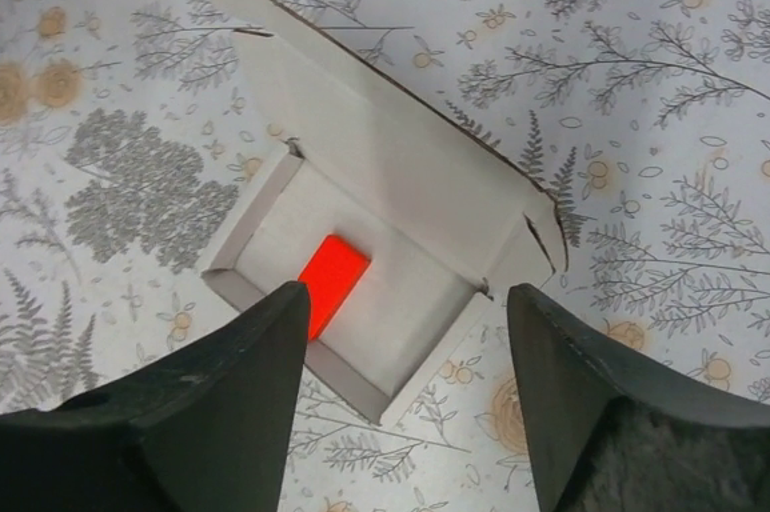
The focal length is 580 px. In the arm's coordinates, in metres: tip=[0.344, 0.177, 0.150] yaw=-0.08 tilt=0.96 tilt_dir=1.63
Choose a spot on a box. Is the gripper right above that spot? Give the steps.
Box: pixel (382, 179)
Going straight down, the gripper lands at: (466, 282)
Offset right in the image ≈ -0.032 m
Offset up in the image ≈ 0.047 m
Image right, in the arm's axes = (cos(yaw), sin(yaw)) = (cos(-0.08), sin(-0.08)) = (0.997, -0.080)
Image up, in the arm's axes = (-sin(yaw), cos(yaw)) = (0.080, 0.997)
Move = offset right × image right + offset up × image up = -0.032 × (0.997, -0.080) + 0.047 × (0.080, 0.997) = (-0.028, 0.049) m
New position = tip + move = (0.344, 0.177) + (-0.028, 0.049) = (0.316, 0.226) m
Length of the move = √((-0.028)² + 0.049²) = 0.056 m
Lined up (within 0.02 m)? 0.056 ≥ 0.02, so no
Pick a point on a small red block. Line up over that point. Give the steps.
Small red block: pixel (339, 263)
Going straight down, the gripper lands at: (466, 282)
Offset right in the image ≈ -0.063 m
Offset up in the image ≈ 0.010 m
Image right, in the arm's axes = (cos(yaw), sin(yaw)) = (cos(-0.08), sin(-0.08)) = (0.997, -0.080)
Image up, in the arm's axes = (-sin(yaw), cos(yaw)) = (0.080, 0.997)
Move = offset right × image right + offset up × image up = -0.063 × (0.997, -0.080) + 0.010 × (0.080, 0.997) = (-0.062, 0.015) m
New position = tip + move = (0.344, 0.177) + (-0.062, 0.015) = (0.282, 0.192) m
Length of the move = √((-0.062)² + 0.015²) = 0.064 m
Lined up already (within 0.02 m)? 0.064 ≥ 0.02, so no
